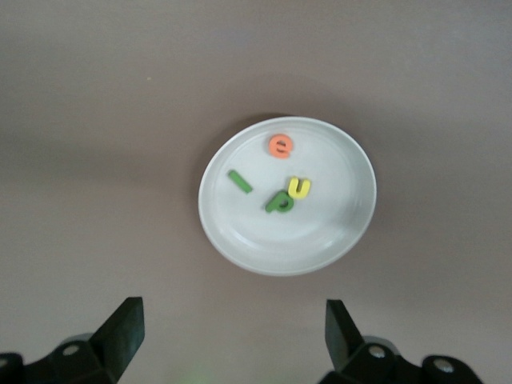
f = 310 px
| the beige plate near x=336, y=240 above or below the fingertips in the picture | above |
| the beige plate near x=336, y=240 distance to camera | 15 inches |
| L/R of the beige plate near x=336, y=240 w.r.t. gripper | right |
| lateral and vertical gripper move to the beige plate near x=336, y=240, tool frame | 4 inches right; 1 inch down |
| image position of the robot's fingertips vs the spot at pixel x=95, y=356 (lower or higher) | higher |
